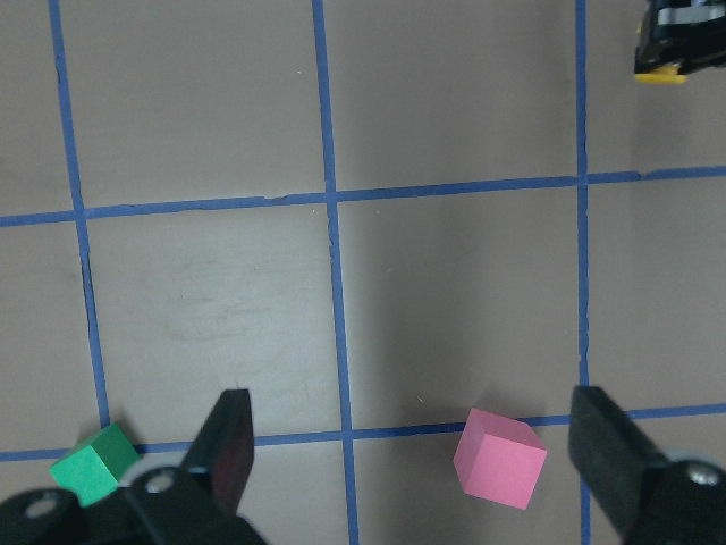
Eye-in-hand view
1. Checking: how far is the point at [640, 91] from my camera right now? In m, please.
Somewhere near 0.491 meters.
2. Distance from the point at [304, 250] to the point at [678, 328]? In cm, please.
The distance is about 37.4 centimeters.
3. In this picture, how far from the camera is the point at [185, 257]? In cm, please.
50.4 centimeters.
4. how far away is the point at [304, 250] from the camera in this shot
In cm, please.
Close to 50.5 centimeters.
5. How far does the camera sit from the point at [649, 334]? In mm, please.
Close to 521 millimeters.
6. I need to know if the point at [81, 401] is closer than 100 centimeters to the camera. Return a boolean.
true
